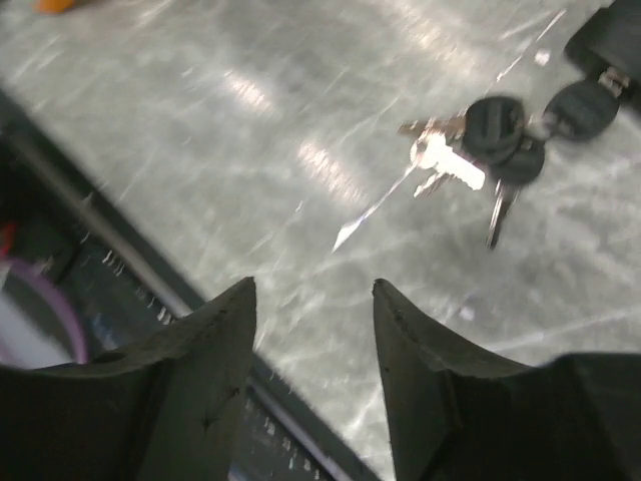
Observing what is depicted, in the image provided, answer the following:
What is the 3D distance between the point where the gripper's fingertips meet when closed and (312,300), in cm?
12.1

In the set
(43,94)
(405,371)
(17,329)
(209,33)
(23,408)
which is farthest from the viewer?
(17,329)

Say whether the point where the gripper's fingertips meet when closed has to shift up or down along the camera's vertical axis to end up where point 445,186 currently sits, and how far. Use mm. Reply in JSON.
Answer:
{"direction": "up", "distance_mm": 48}

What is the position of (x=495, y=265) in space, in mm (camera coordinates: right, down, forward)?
(96, 15, 224)

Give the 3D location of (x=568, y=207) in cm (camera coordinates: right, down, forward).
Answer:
(12.7, -1.6, 20.5)

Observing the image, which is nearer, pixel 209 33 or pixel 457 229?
pixel 457 229

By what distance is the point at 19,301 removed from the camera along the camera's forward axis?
14.36 inches

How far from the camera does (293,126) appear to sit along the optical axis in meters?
0.243

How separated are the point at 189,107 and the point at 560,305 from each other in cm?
25.9

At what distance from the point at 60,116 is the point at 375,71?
0.248 m

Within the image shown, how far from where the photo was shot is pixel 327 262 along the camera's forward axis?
0.258 metres

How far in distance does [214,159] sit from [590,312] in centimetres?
24.5

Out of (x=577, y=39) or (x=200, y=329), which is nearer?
(x=200, y=329)

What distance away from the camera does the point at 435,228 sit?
23.0 cm

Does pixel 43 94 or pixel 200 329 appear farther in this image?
pixel 43 94

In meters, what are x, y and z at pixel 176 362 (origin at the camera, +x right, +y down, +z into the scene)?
(-0.028, 0.023, 0.073)

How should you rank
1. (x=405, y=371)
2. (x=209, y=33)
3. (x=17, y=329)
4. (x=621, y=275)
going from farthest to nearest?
(x=17, y=329) > (x=209, y=33) > (x=621, y=275) > (x=405, y=371)

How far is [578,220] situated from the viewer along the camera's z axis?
20.5 cm

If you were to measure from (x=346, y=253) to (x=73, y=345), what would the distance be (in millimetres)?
269

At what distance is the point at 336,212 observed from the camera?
0.248 meters

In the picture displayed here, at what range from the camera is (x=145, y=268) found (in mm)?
312

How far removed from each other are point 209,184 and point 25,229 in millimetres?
186

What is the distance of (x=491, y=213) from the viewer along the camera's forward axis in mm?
218

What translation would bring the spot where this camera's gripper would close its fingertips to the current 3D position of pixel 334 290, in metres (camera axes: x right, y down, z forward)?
(0.009, 0.016, 0.112)

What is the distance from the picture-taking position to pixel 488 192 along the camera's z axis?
0.216 meters

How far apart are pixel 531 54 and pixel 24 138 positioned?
0.375m

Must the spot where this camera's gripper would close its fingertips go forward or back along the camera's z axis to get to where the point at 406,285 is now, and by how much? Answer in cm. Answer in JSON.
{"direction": "forward", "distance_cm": 9.5}
